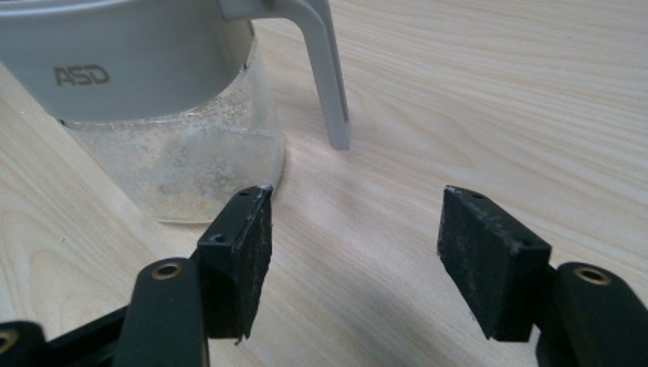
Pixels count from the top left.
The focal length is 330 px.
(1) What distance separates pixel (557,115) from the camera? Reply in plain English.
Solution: It's about 7.2 in away.
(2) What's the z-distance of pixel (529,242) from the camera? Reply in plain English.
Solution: Pixel (529,242) sits about 2.6 in away.
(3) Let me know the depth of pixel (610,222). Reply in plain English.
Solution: Depth: 5.5 in.
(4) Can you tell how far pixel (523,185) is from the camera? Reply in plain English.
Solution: It's 6.1 in away.
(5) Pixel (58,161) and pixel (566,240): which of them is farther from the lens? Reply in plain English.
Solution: Pixel (58,161) is deeper.
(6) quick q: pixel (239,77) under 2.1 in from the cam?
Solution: no
